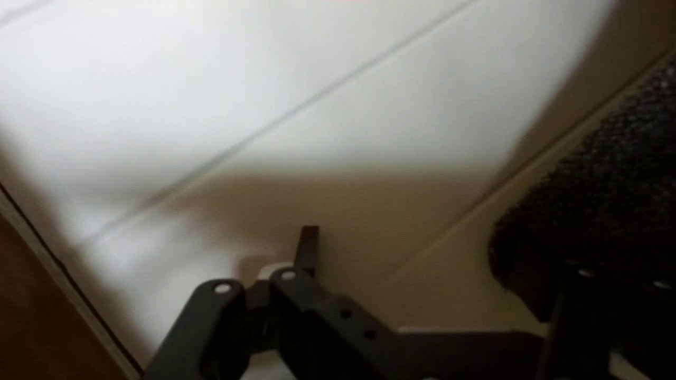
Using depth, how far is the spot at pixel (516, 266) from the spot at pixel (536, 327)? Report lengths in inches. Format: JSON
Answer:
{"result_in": 2.1}
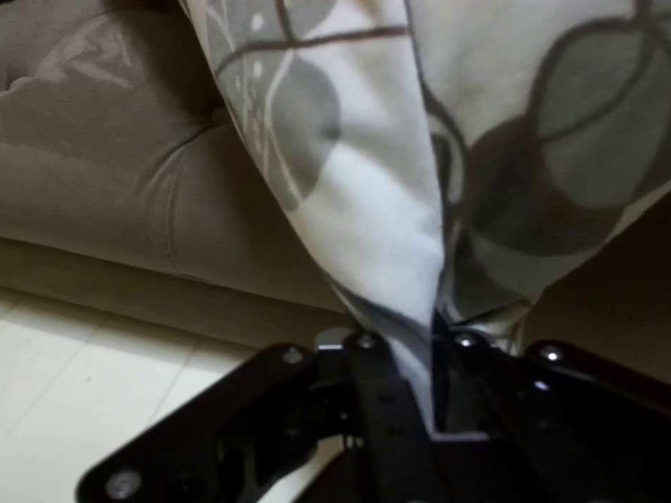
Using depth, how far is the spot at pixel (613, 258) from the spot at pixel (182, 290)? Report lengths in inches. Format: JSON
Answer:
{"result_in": 10.3}
